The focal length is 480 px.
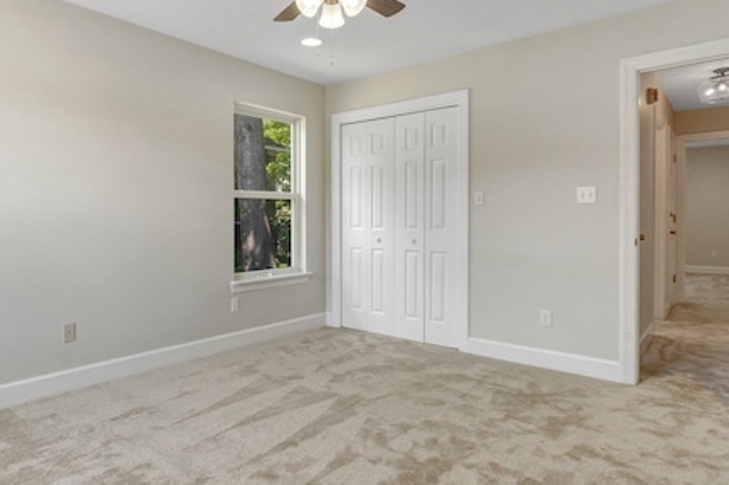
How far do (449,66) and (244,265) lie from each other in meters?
2.51

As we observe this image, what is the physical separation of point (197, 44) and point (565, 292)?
339cm

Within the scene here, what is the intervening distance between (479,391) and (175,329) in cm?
223

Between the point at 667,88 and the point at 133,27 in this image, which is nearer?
the point at 133,27

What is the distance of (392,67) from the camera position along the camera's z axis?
446 cm

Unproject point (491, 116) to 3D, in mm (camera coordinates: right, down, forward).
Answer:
(999, -1025, 4054)

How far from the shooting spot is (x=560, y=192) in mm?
3783

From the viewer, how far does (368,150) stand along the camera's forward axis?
15.7ft

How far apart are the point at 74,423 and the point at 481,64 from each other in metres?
3.85

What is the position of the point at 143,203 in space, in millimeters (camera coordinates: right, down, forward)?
(-1633, -285, 3379)

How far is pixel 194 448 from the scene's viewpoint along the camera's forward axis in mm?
2288

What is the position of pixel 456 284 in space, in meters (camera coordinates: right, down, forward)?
(0.75, 0.35, 4.28)

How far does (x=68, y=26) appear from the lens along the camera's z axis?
113 inches

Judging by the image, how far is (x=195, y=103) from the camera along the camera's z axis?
3.72 m

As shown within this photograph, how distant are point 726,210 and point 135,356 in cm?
1058

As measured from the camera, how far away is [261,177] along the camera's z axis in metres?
4.49

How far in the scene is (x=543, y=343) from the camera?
12.7 feet

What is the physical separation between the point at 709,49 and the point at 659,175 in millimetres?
2579

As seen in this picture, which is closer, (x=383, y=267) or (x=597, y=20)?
(x=597, y=20)

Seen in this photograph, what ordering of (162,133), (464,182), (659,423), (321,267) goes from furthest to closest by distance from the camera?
1. (321,267)
2. (464,182)
3. (162,133)
4. (659,423)

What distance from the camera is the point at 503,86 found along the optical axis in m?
3.98

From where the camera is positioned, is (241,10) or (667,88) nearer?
(241,10)

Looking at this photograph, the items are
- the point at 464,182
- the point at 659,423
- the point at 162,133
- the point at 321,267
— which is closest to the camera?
the point at 659,423
